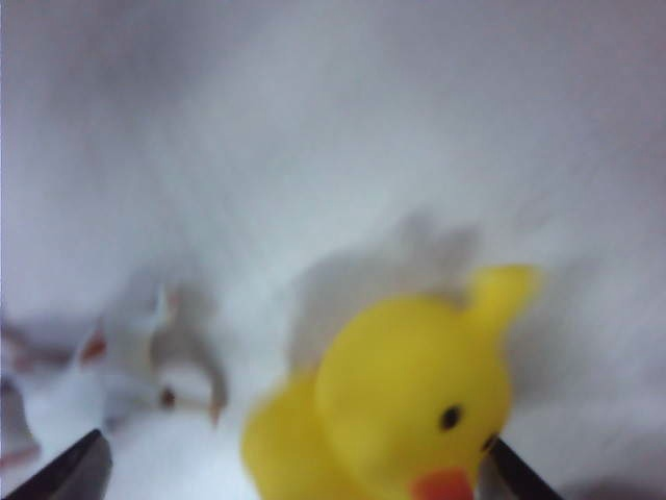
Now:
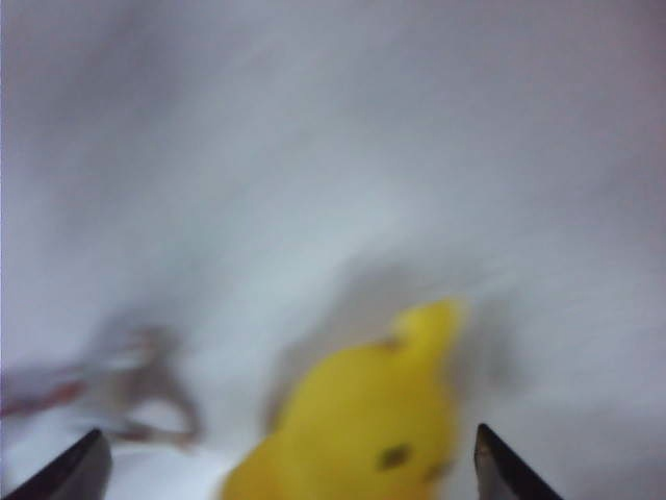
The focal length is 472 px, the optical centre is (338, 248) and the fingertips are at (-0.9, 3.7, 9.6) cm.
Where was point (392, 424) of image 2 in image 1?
[456, 381]
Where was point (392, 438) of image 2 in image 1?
[456, 395]
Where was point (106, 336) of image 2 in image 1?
[131, 291]
